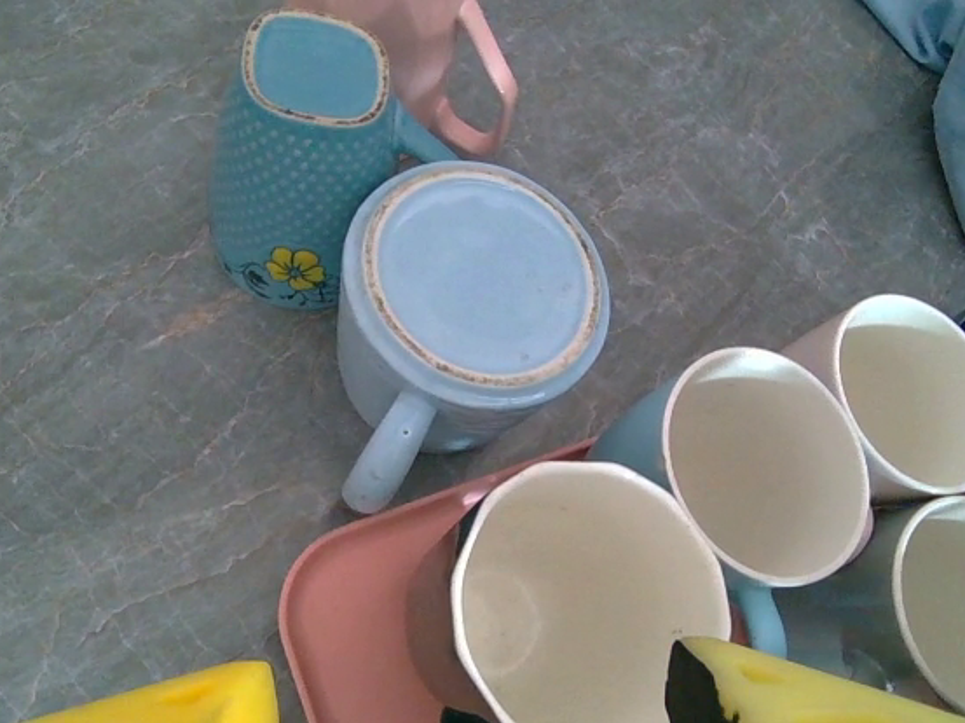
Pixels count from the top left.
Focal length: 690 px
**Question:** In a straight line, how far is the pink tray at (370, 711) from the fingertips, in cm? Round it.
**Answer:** I estimate 19 centimeters.

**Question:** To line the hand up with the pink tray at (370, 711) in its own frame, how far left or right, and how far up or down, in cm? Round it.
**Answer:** The gripper should go 4 centimeters left and 15 centimeters down.

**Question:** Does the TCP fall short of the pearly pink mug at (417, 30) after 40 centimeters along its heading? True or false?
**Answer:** False

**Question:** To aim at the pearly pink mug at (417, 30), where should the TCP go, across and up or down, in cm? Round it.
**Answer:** Adjust 2 centimeters left and 9 centimeters up.

